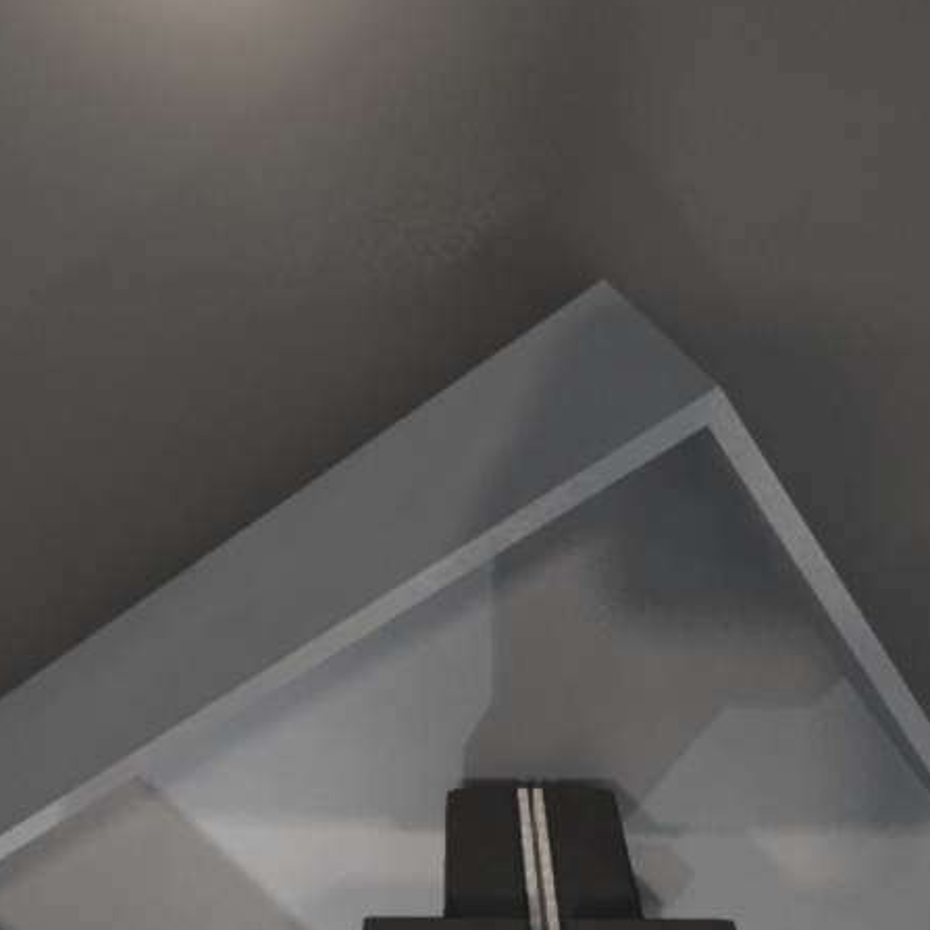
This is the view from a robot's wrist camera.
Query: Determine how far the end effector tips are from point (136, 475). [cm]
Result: 9.1 cm.
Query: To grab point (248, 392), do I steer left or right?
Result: Left, no doubt.
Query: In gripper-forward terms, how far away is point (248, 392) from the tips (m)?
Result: That'd be 0.010 m.
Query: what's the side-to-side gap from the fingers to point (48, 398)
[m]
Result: Looks like 0.077 m to the left.
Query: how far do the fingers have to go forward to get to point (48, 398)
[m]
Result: Around 0.010 m to go.
